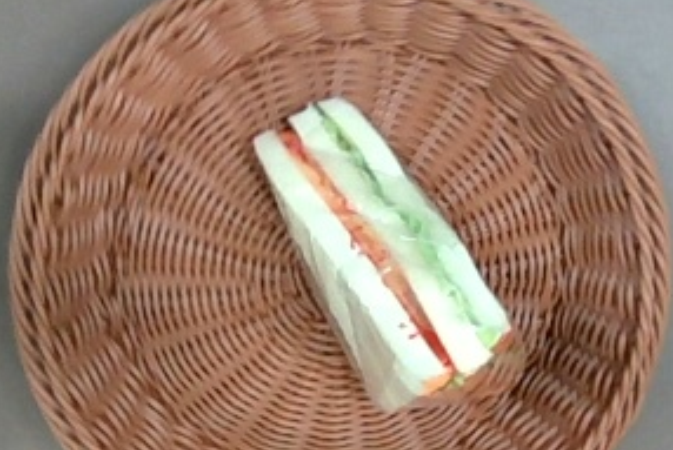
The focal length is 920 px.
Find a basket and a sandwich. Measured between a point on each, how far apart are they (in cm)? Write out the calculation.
Basket: pixel (149, 314), depth: about 44.9 cm
Sandwich: pixel (382, 253), depth: about 36.0 cm
Difference across the image: about 11.0 cm
Depth difference = 44.9 - 36.0 = 8.9 cm
Total distance = sqrt(difference across the image^2 + depth difference^2) = sqrt(11.0^2 + 8.9^2) = 14.1 cm
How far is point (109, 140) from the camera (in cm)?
40.8
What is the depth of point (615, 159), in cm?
39.3
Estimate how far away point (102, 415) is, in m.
0.431
